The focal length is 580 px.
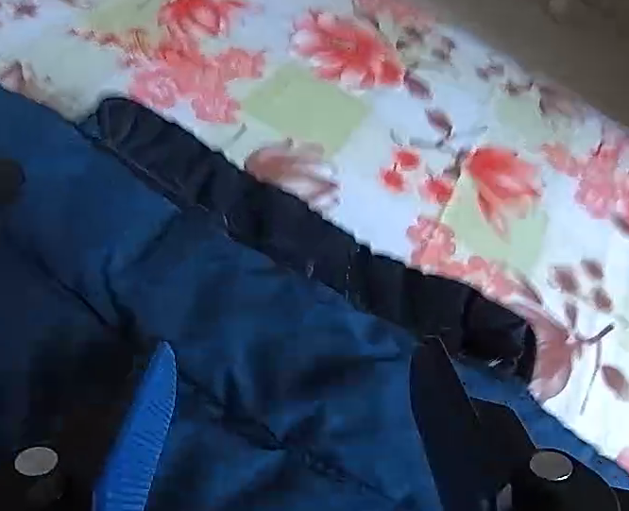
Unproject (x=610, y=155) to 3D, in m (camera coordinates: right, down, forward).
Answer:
(0.205, -0.065, 0.359)

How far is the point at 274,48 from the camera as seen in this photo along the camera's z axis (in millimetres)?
323

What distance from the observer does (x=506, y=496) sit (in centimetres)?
7.2

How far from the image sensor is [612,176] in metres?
0.34

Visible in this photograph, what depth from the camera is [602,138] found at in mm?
367

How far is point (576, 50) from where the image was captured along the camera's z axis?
0.78m

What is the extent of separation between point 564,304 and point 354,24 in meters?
0.22

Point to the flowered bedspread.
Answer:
(380, 58)

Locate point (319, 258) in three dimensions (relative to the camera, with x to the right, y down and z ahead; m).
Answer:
(0.002, 0.001, 0.220)

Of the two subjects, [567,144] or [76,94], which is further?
[567,144]

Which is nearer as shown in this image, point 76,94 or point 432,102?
point 76,94

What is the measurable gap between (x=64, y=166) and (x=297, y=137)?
5.09 inches

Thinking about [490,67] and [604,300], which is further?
[490,67]

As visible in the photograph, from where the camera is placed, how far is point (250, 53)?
31.4cm

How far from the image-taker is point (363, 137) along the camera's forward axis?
296 mm

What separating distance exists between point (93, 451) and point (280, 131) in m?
0.23

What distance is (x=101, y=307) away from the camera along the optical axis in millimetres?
160

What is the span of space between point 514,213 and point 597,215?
0.214 ft
